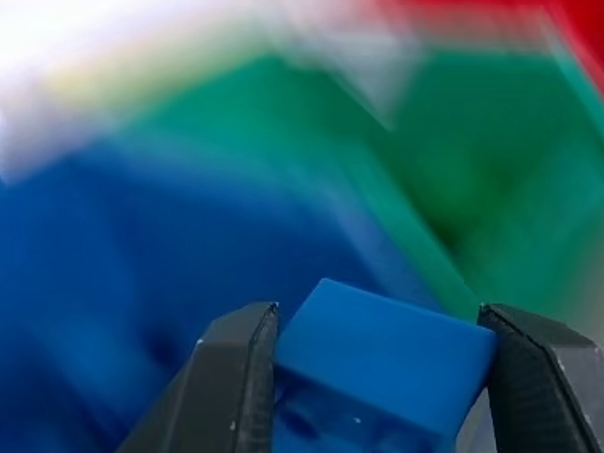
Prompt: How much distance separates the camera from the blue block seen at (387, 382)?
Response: Roughly 89 mm

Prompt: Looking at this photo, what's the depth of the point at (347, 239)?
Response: Roughly 146 mm

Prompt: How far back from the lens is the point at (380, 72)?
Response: Roughly 282 mm

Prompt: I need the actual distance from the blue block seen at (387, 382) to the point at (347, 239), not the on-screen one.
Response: Roughly 61 mm

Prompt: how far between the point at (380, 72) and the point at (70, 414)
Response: Roughly 188 mm

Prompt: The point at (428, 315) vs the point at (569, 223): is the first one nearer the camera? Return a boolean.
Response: True

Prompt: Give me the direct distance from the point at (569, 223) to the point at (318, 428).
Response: Roughly 142 mm

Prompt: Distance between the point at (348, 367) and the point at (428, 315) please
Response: Roughly 15 mm

